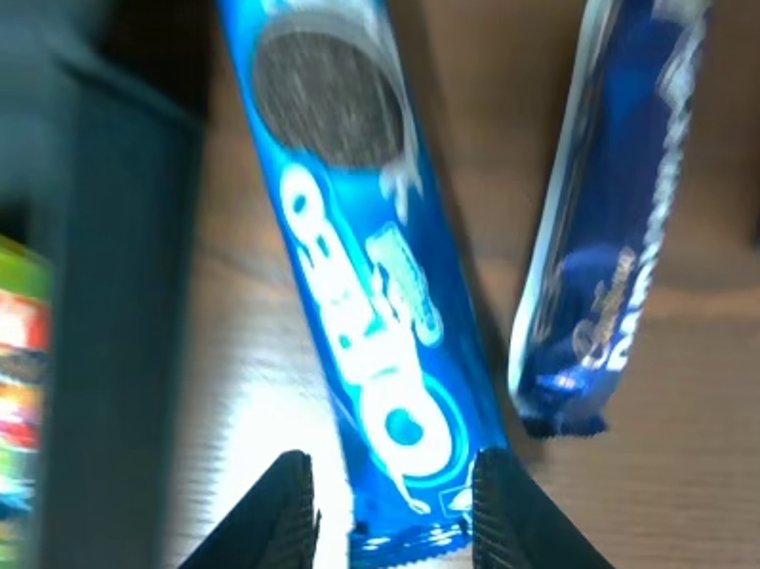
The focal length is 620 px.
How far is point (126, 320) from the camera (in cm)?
16.3
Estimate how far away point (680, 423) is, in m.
0.20
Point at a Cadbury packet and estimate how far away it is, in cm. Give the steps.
Position in the image: (349, 177)
Edge pixels: (289, 258), (447, 220)
Span in pixels = √((447 − 289)² + (258 − 220)²) = 163 px
Real span ≈ 4.3 cm
Depth = focal length × real span / span in pixels = 620 × 4.3 / 163 = 16.4 cm
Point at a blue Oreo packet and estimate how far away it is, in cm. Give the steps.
Position in the image: (612, 187)
Edge pixels: (552, 171), (673, 198)
Span in pixels = √((673 − 552)² + (198 − 171)²) = 124 px
Real span ≈ 3.4 cm
Depth = focal length × real span / span in pixels = 620 × 3.4 / 124 = 17.0 cm
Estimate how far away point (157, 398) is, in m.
0.19
